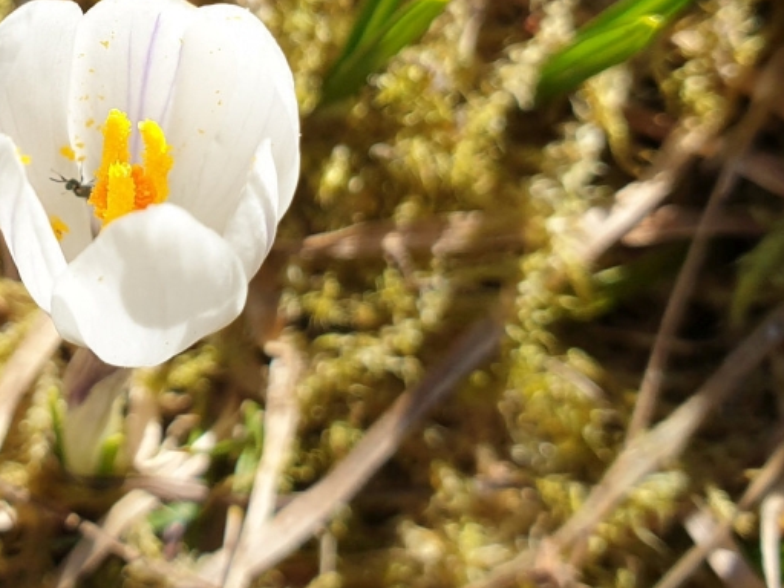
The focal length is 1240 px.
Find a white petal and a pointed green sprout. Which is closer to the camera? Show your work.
White petal: pixel (34, 104), depth ≈ 12.8 cm
Pointed green sprout: pixel (389, 5), depth ≈ 14.9 cm
Compare the depths: 12.8 < 14.9
Closer: white petal
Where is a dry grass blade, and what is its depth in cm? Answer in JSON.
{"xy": [294, 510], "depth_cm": 15.6}
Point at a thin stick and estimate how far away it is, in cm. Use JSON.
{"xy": [264, 486], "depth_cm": 15.5}
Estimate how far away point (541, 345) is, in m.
0.162
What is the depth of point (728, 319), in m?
0.162
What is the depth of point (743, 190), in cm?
16.4
